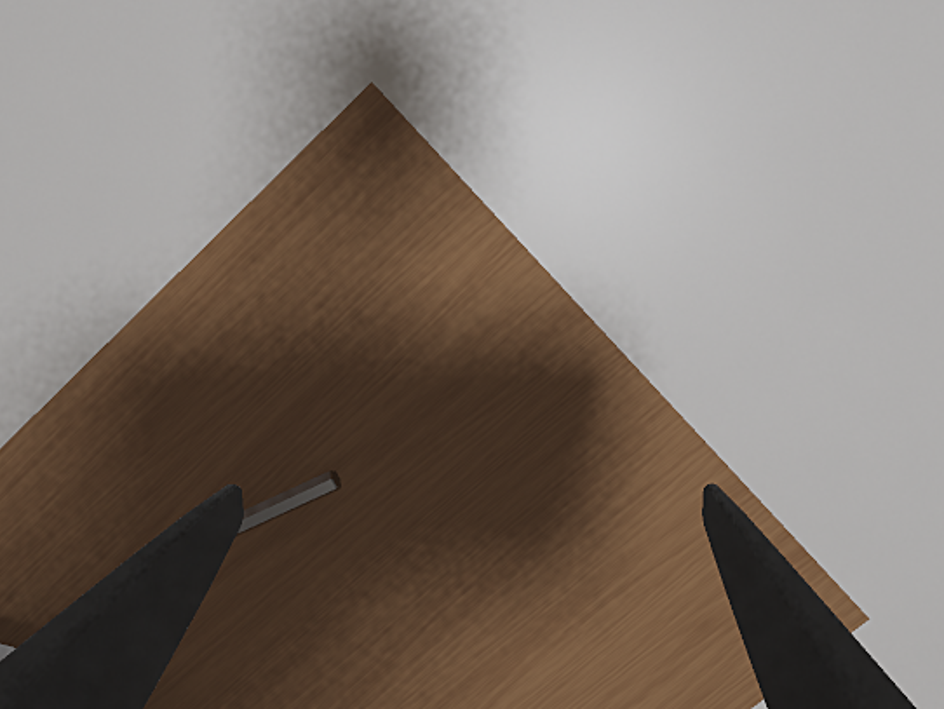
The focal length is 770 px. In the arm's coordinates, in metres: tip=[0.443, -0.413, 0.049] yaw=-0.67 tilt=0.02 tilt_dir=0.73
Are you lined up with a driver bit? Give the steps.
Driver bit: at (289, 500)
Going straight down, the gripper lands at: (492, 344)
Offset right in the image: about -0.070 m
Offset up in the image: about -0.054 m
Image right, in the arm's axes = (cos(yaw), sin(yaw)) = (cos(-0.67), sin(-0.67)) = (0.784, -0.621)
Image up, in the arm's axes = (-sin(yaw), cos(yaw)) = (0.621, 0.784)
Move = offset right * image right + offset up * image up = -0.070 * (0.784, -0.621) + (-0.054) * (0.621, 0.784) = (-0.088, 0.001) m
Goal = tip + move = (0.443, -0.413) + (-0.088, 0.001) = (0.355, -0.412) m
Length of the move = sqrt((-0.088)^2 + 0.001^2) = 0.088 m
Lined up (within 0.02 m)? 0.088 >= 0.02, so no
